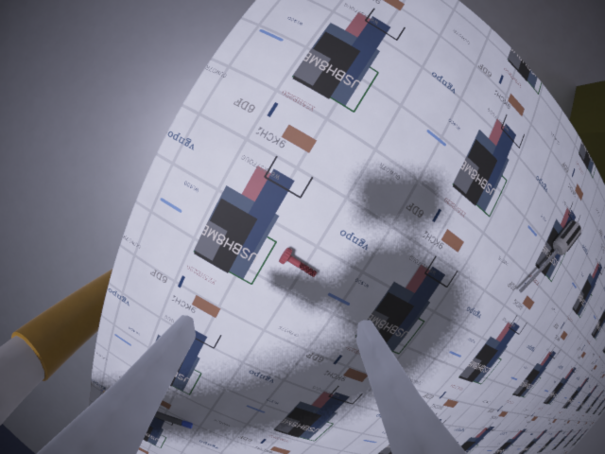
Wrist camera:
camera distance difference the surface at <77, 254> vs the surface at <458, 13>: 29.2 inches
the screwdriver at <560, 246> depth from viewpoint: 9.0 inches
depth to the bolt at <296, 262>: 8.7 inches
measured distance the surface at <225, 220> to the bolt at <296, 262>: 2.7 inches
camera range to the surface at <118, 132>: 33.4 inches
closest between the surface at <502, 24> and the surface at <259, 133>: the surface at <259, 133>
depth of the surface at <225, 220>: 8.8 inches
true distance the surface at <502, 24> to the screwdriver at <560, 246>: 52.4 inches
